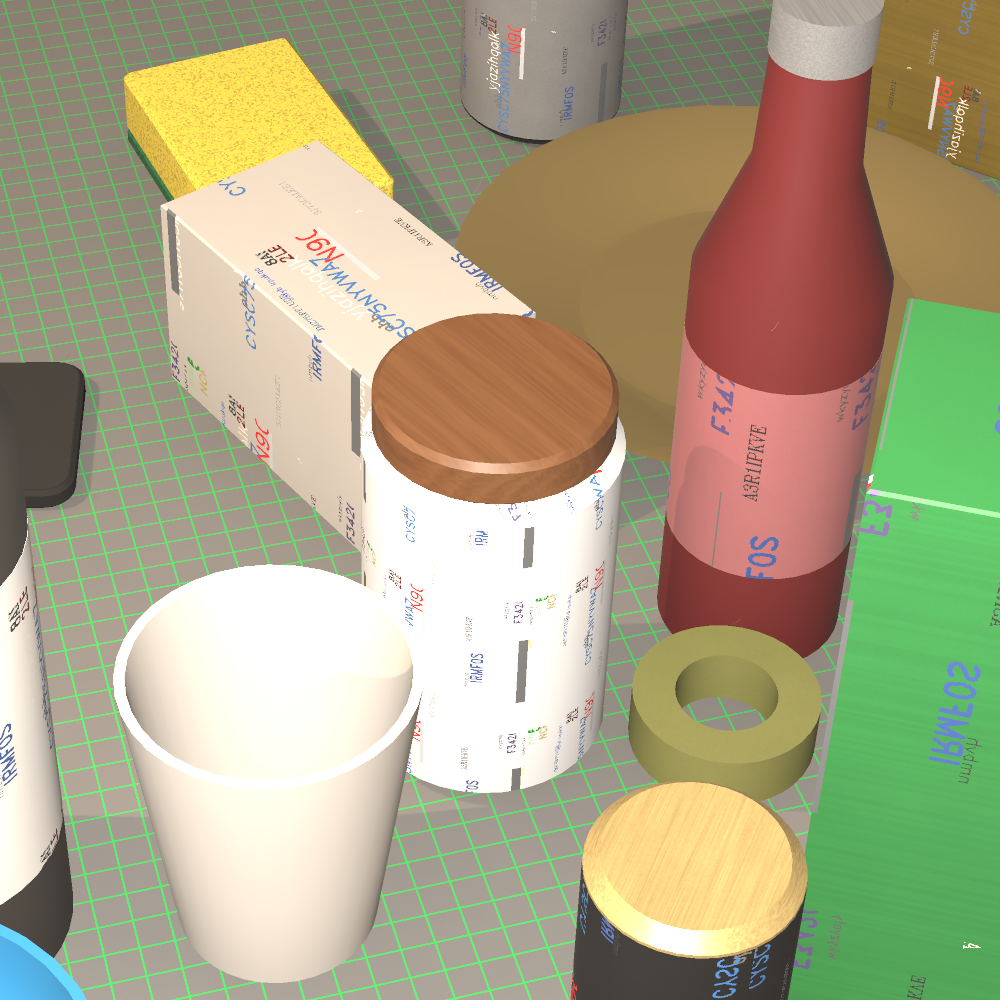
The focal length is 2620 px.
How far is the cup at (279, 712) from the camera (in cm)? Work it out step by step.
True size ≈ 11.7 cm
Endpoints: (237, 568), (350, 955)
Size in pixels = √((350 - 237)² + (955 - 568)²) = 403 px
Depth = focal length × true size / size in pixels = 2620 × 11.7 / 403 = 76.1 cm
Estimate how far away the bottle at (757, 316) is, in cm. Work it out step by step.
True size ≈ 5.8 cm
Endpoints: (687, 306), (884, 334)
Size in pixels = √((884 - 687)² + (334 - 306)²) = 199 px
Depth = focal length × true size / size in pixels = 2620 × 5.8 / 199 = 76.4 cm
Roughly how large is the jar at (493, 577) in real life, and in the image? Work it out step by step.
True size ≈ 14.7 cm
Endpoints: (493, 313), (493, 792)
Size in pixels = 792 - 313 = 479 px
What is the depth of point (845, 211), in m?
0.741
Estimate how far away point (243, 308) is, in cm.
87.3
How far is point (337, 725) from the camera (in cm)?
75.6
